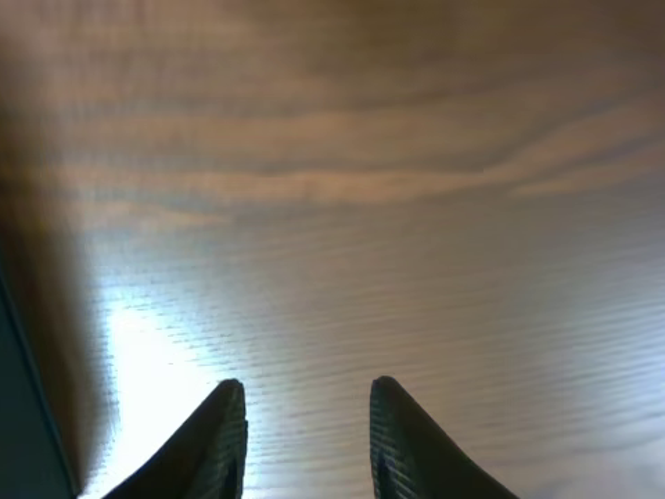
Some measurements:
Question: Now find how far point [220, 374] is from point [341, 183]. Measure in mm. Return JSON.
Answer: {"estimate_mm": 115}

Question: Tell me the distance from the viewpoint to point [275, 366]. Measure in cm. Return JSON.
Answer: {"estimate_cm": 23.3}

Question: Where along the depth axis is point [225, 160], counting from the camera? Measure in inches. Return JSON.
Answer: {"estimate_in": 8.0}

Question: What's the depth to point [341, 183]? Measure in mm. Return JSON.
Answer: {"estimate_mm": 217}

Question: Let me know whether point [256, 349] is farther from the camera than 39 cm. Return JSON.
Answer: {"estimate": false}

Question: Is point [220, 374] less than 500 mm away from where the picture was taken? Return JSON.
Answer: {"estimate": true}

